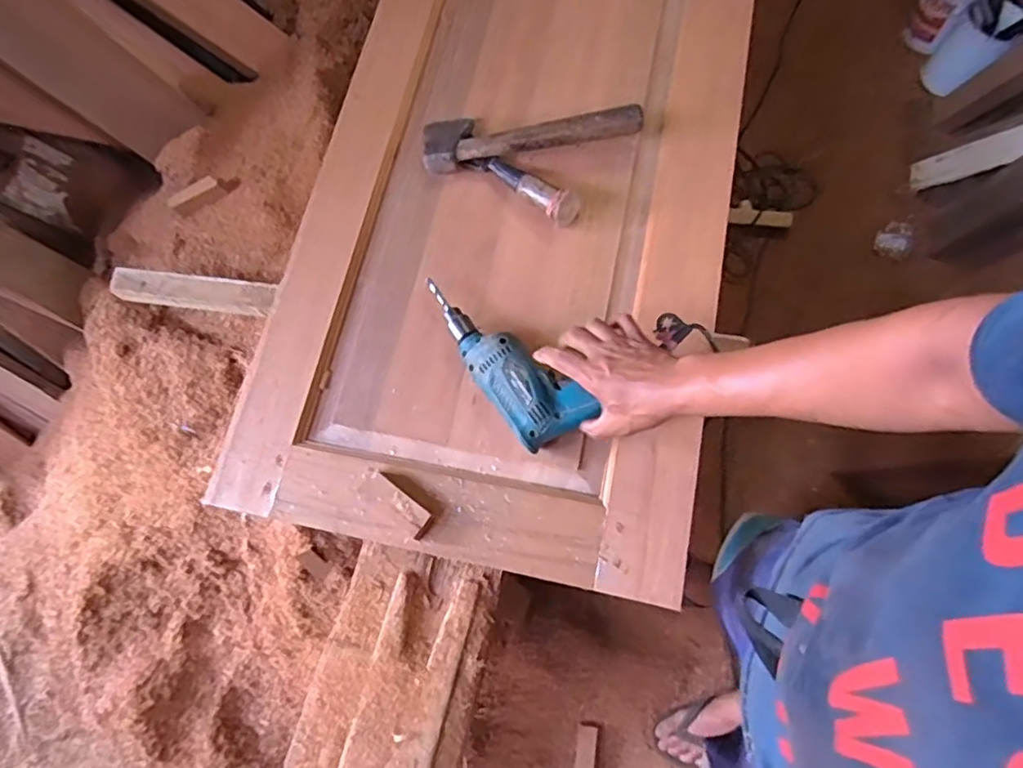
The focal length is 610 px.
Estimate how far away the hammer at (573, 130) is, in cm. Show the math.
Edge pixels: (422, 151), (644, 113)
True size parallel to the image plane ≈ 31.6 cm
Size in the image = √((644 - 422)² + (151 - 113)²) = 225 px
Depth = focal length · true size / size in the image = 610 · 31.6 / 225 = 85.7 cm
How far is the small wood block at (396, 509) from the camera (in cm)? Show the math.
Edge pixels: (368, 480), (427, 530)
True size parallel to the image plane ≈ 9.3 cm
Size in the image = √((427 - 368)² + (530 - 480)²) = 77 px
Depth = focal length · true size / size in the image = 610 · 9.3 / 77 = 73.7 cm
